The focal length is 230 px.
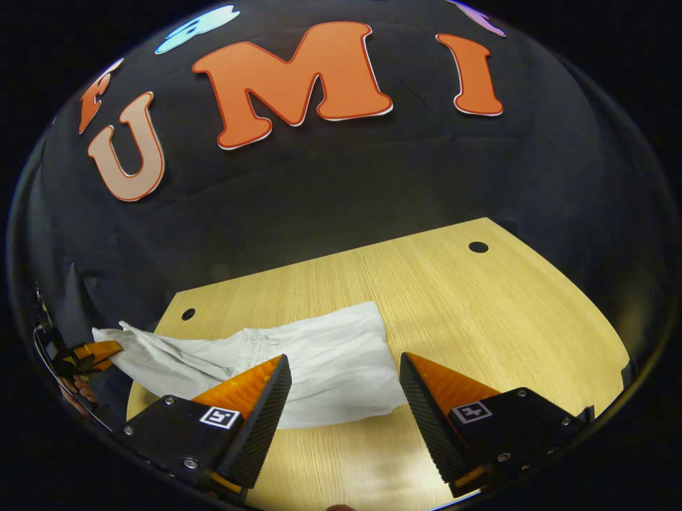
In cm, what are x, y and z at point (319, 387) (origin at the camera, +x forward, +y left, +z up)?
(28.1, 3.1, -21.8)

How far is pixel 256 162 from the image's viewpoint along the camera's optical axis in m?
0.437

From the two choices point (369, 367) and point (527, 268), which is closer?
point (369, 367)

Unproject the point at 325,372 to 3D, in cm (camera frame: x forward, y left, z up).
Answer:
(30.1, 2.4, -19.9)

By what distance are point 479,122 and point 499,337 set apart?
0.541 meters

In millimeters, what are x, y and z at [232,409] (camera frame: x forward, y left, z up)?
(75, 51, -82)

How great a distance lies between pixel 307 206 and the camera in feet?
1.771

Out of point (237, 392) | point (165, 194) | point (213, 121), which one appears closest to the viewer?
point (237, 392)

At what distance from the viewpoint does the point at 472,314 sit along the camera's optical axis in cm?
36.5

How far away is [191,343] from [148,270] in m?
0.430

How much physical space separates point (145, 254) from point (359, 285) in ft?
2.342

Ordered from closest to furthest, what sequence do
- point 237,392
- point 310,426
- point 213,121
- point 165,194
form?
point 237,392, point 310,426, point 213,121, point 165,194

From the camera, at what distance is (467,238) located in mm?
560

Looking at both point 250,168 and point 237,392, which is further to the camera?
point 250,168

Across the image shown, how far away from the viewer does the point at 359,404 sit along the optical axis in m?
0.249

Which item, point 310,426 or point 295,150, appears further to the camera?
point 295,150

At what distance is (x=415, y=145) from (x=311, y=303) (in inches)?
18.98

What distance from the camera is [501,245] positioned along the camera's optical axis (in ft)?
1.640

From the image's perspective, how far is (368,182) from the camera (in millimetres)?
507

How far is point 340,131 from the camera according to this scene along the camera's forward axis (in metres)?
0.409

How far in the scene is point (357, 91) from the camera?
34.1 centimetres

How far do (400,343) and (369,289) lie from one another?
17.4 centimetres

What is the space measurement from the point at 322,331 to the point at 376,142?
1.487ft
